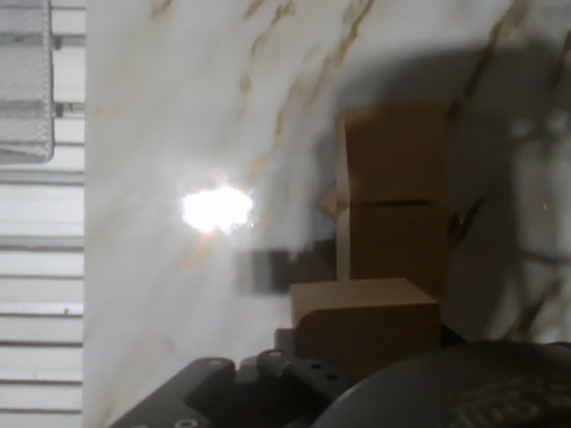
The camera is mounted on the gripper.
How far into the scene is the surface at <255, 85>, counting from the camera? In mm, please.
~365mm
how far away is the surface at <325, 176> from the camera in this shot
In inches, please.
~14.6in
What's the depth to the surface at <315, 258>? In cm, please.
~37.1cm
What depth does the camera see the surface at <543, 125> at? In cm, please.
~37.5cm
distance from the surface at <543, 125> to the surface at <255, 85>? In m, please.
~0.198m
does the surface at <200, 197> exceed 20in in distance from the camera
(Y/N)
N
